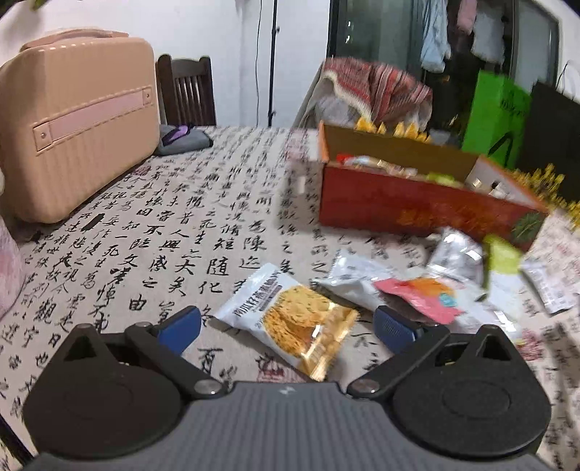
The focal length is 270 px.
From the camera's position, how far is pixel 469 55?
212.6cm

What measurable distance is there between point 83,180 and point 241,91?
1.659 meters

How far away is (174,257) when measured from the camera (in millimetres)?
236

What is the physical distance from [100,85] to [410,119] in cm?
125.0

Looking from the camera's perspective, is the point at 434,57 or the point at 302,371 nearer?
the point at 302,371

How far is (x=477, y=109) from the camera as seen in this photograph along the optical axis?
518 millimetres

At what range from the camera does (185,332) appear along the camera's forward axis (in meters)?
0.113

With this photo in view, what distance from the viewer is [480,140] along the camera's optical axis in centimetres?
53.4

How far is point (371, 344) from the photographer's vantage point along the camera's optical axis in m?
0.174

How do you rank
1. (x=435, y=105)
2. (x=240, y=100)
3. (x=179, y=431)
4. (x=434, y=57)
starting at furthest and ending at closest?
(x=435, y=105), (x=434, y=57), (x=240, y=100), (x=179, y=431)

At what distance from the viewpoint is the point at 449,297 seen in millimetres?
172

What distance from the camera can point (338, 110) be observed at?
3.446 ft

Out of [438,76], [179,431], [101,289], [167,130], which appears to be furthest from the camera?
[438,76]

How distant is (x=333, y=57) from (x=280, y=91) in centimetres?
52.2

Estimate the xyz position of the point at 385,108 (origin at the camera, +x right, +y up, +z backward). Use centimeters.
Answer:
(42.3, 57.5, -101.6)

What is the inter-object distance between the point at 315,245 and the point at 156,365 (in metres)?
0.210

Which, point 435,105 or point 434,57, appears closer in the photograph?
point 434,57

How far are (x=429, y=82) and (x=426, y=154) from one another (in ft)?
9.842

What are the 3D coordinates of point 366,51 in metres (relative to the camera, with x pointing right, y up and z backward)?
(0.586, 1.419, -1.603)

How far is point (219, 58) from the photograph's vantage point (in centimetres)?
116.4

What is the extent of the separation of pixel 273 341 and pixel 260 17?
188.6 cm

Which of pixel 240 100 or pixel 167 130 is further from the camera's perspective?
pixel 240 100

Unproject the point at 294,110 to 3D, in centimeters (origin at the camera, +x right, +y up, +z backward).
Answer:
(4.2, 88.8, -168.8)
